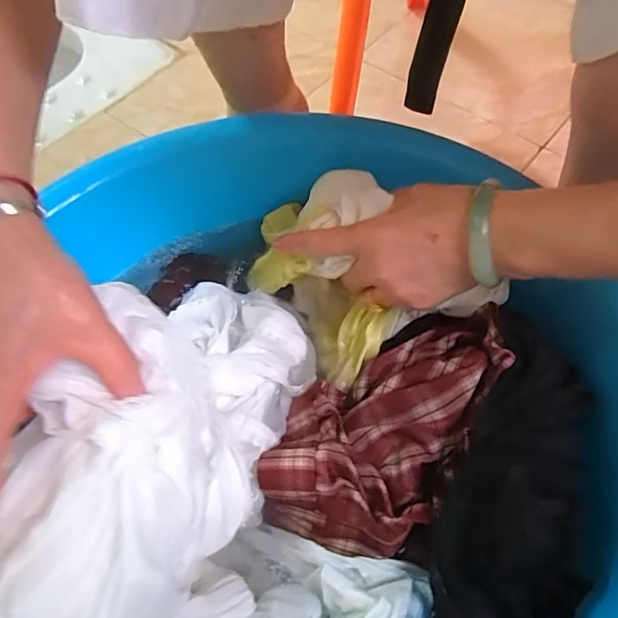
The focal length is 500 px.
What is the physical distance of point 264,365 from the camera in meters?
0.38

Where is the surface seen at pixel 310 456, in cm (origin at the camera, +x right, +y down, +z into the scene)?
(0.2, 10.2, 34.6)

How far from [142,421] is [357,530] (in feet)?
0.54

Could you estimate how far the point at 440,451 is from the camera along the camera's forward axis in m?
0.34

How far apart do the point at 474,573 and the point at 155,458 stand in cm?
19.0

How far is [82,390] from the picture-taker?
266 millimetres

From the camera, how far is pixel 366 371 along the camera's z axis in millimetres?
381

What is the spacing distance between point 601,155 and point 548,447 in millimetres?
188

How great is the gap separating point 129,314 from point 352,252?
0.15 metres

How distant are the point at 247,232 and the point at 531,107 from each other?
18.21 inches

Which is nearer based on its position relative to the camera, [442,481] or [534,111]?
[442,481]

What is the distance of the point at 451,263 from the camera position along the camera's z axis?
31.2 cm

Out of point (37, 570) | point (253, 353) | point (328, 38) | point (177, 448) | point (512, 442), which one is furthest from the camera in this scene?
point (328, 38)

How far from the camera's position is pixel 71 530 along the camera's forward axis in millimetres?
230

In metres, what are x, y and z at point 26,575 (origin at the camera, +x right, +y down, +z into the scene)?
(-0.120, 0.114, 0.215)

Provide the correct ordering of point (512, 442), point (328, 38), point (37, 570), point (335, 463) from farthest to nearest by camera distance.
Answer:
point (328, 38) → point (335, 463) → point (512, 442) → point (37, 570)

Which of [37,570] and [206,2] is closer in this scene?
[37,570]

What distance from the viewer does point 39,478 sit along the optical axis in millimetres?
253

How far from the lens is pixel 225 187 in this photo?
1.482ft

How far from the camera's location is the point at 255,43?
0.40 metres

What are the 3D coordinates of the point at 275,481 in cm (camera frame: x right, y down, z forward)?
(-2.2, 12.0, 34.4)

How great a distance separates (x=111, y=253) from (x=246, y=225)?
11.9 centimetres

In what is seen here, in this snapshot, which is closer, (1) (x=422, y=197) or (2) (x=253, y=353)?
(1) (x=422, y=197)
